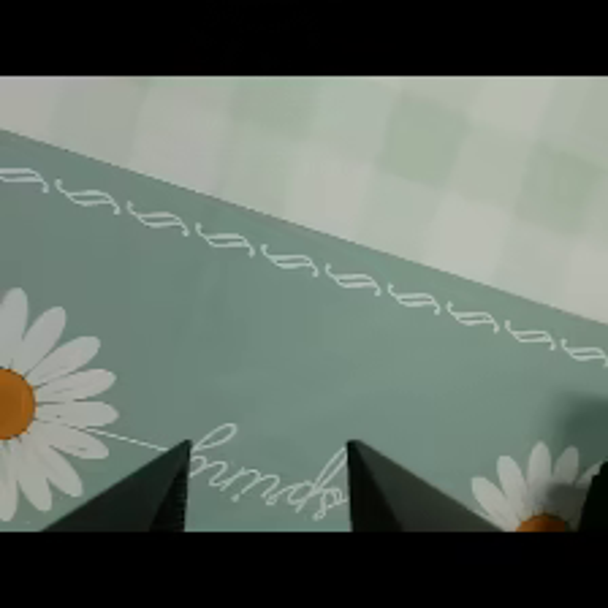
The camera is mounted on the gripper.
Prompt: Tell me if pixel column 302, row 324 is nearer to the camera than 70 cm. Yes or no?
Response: yes

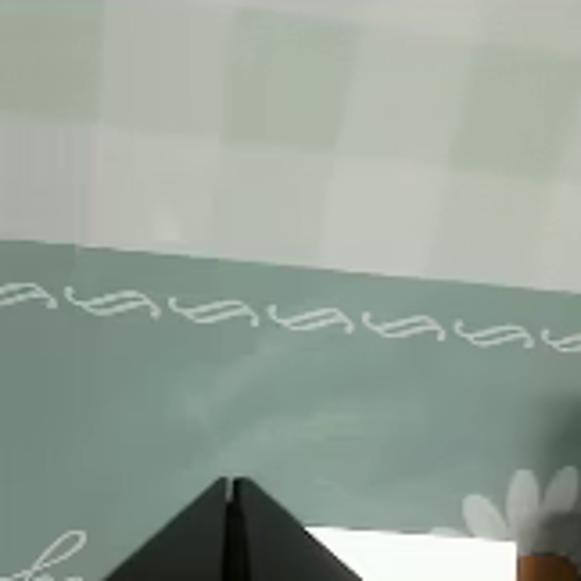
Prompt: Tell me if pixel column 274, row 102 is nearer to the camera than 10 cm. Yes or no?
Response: no

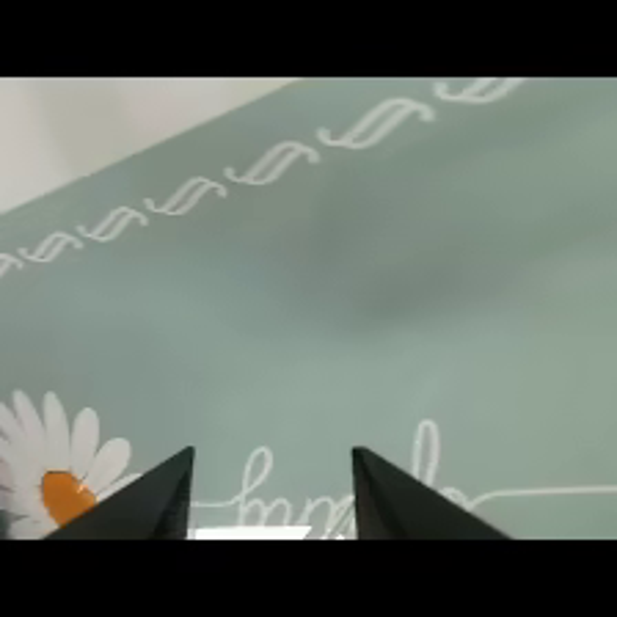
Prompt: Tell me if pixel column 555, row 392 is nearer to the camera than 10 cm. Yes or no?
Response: no

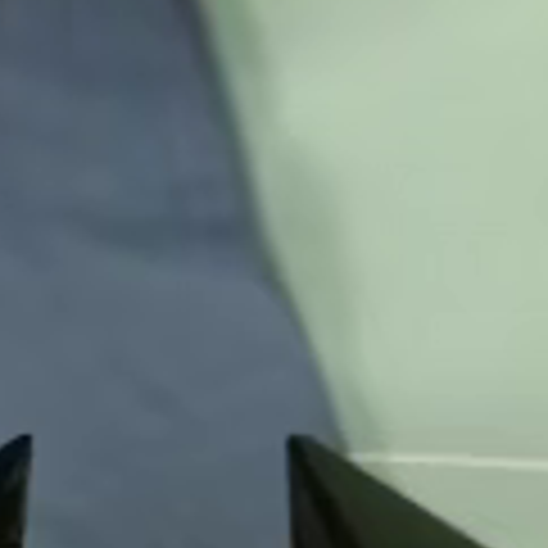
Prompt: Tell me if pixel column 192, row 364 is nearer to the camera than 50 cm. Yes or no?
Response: yes

